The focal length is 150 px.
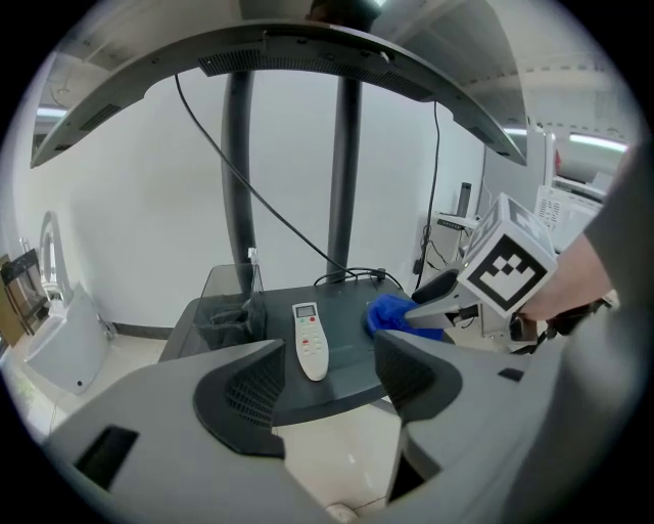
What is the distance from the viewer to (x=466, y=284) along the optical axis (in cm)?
10.0

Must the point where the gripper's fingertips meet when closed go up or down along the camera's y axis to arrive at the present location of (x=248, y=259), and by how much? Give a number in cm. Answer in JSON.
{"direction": "up", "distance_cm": 5.5}

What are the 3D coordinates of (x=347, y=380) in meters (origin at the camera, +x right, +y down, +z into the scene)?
(0.026, 0.153, 0.166)

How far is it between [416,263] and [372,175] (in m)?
0.632

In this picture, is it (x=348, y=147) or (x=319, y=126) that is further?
(x=319, y=126)

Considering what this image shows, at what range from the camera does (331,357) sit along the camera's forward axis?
0.192 metres

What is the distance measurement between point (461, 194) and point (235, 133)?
46.57 inches

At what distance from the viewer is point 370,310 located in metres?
0.237

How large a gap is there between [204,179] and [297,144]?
0.405 metres

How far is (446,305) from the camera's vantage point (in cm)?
13.8

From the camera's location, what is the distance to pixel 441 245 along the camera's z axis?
827 millimetres

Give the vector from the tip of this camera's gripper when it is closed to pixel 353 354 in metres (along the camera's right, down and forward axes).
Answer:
(0.028, 0.081, 0.087)

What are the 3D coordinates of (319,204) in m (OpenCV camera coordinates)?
(-0.037, -0.249, 0.659)

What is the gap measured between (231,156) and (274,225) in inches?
17.48

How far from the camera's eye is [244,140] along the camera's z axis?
20.3 centimetres

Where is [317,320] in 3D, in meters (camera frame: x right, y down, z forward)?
(-0.016, 0.090, 0.219)

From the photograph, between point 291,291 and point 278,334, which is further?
point 291,291

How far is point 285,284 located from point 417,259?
84.3cm

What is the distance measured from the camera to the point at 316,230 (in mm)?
702

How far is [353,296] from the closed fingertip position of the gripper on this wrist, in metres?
0.209

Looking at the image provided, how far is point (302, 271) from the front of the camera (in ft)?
2.495

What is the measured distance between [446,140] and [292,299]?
1203 mm

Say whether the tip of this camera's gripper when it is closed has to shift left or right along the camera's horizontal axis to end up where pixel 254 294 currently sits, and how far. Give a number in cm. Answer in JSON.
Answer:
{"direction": "left", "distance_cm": 10.2}

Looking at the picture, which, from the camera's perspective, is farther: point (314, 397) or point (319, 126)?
point (319, 126)

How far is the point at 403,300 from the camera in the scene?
23.6cm

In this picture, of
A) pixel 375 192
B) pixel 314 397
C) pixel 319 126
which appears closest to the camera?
pixel 314 397

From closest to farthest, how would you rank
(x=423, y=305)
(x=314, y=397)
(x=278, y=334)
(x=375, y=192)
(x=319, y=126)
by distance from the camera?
(x=314, y=397) → (x=423, y=305) → (x=278, y=334) → (x=319, y=126) → (x=375, y=192)
